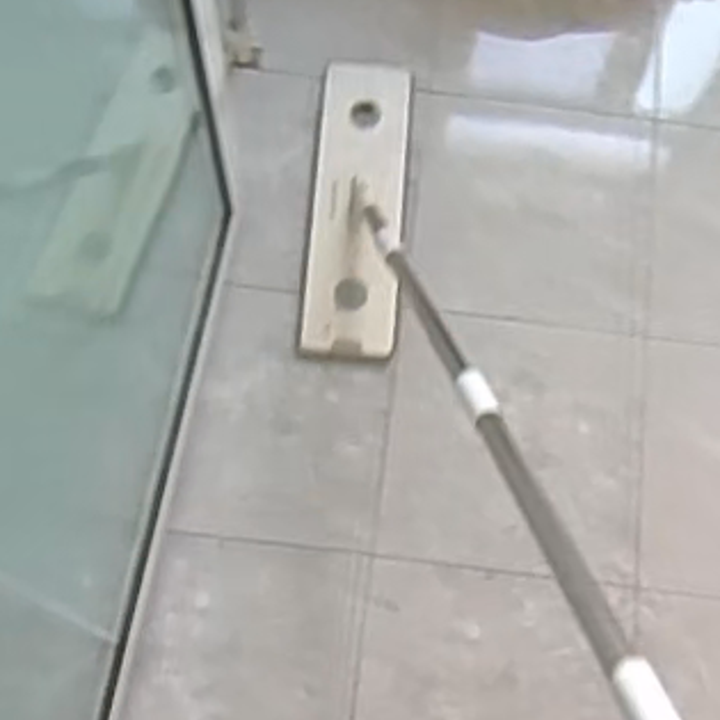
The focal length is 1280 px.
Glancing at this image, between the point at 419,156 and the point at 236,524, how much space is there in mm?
476

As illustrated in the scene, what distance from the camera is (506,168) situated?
1.523 meters

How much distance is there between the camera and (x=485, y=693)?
4.474 ft

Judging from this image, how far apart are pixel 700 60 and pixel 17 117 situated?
1.433 metres

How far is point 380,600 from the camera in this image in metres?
1.375

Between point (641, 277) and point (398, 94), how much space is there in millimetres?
361

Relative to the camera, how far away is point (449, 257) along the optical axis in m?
1.479

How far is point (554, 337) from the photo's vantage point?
1464 mm

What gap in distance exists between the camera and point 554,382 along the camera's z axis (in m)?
1.452

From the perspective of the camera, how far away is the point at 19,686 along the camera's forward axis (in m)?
1.256

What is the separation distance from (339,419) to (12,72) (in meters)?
0.800

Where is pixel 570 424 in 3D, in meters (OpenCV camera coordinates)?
(0.235, 0.071, 1.435)

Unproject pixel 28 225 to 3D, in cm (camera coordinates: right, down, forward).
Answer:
(-38.7, -15.8, 151.2)

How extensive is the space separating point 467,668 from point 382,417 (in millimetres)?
279

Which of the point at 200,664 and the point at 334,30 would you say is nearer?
the point at 200,664

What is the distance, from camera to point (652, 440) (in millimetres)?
1432

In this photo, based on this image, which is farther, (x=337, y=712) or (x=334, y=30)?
(x=334, y=30)

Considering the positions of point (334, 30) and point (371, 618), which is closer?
point (371, 618)

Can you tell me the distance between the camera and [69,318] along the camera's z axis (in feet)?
4.888

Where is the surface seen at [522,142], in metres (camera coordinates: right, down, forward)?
(0.196, -0.262, 1.530)

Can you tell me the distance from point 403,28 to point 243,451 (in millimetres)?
573
